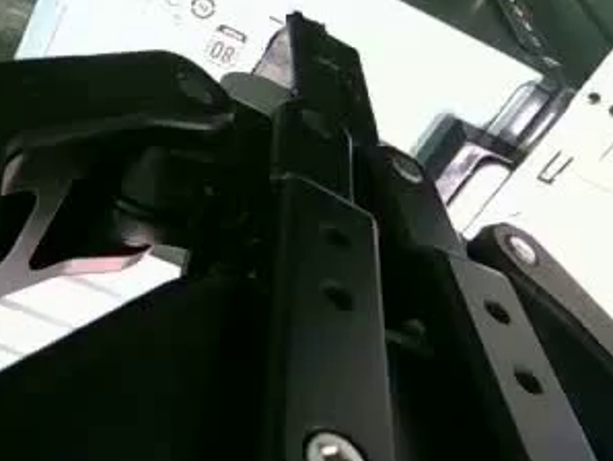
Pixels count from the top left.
### How do the point at (223, 237) and the point at (126, 324) compare, which is closer to the camera? Reply in plain English.
Looks like the point at (126, 324).

### Less than 0.8 metres between the lens and the point at (599, 227)?
yes

### Report the depth value at the point at (484, 435). Answer in metres. Reply in plain English.
Somewhere near 0.080 metres.

### Could you check which is nearer to the camera, the point at (132, 371) or the point at (33, 239)? Reply in plain English.
Going with the point at (132, 371).

### Using depth, how far is the point at (484, 435) from the point at (15, 433), in metres? Reply in plain English.
It's about 0.042 metres.

### What's the distance from my viewpoint to the point at (15, 433), in metres? Reply in plain English.
Estimated at 0.065 metres.

